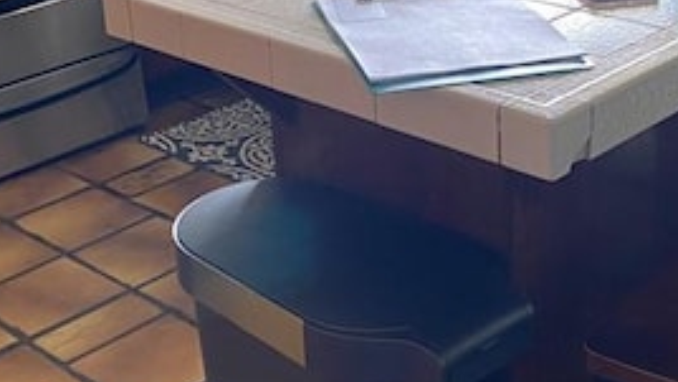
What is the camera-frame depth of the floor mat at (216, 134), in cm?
325.8
